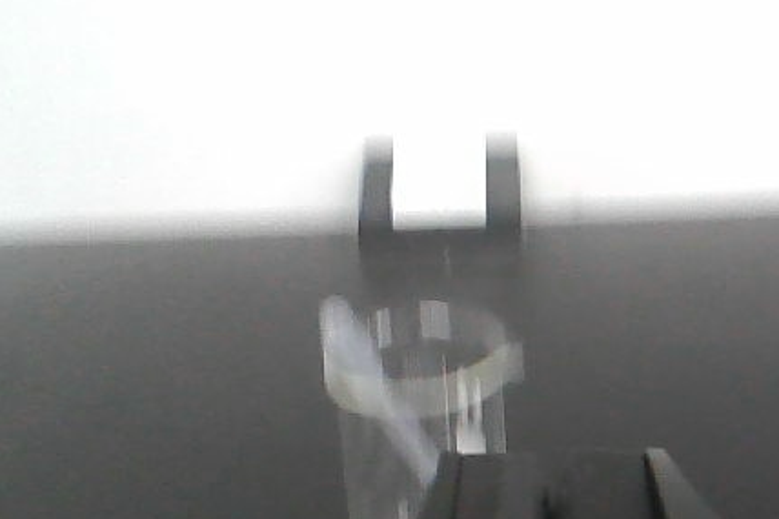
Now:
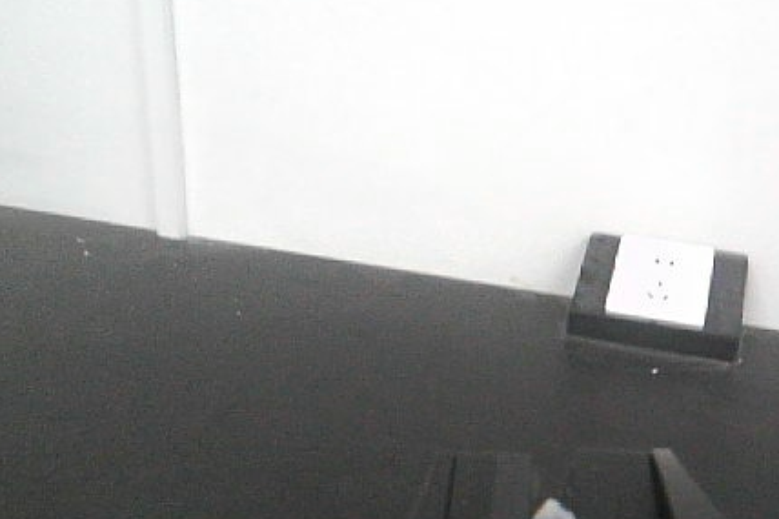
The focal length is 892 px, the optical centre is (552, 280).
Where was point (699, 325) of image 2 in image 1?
[482, 225]
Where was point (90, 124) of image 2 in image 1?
out of view
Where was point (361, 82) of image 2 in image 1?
[99, 51]
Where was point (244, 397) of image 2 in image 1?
[31, 363]
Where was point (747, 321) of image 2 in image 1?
[528, 219]
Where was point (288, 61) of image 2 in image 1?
[15, 41]
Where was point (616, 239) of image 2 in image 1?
[389, 161]
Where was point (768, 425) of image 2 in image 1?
[555, 287]
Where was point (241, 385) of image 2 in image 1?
[25, 354]
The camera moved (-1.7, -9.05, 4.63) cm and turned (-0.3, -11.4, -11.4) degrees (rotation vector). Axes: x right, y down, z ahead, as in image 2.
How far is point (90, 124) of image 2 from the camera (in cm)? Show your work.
Same point in image 1: out of view, so can't triangulate
Depth ≈ 90.8 cm
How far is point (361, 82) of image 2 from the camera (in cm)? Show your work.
Same point in image 1: (99, 51)
Lens distortion: small
Without the rotation = (99, 51) rotated by (0.3, 11.4, 11.4) degrees = (352, 0)
Shift in y = 0 - 82 = -82 px
Pixels from centre = 0 - 280 = -280 px
Depth = (focal length · move down - pixels from centre · move ahead) / shift = (892 · (-9.05) - (-280) · 4.63) / (-82) = (-8072.6 - (-1296.4)) / (-82) = -6776.2 / (-82) = 82.6 cm
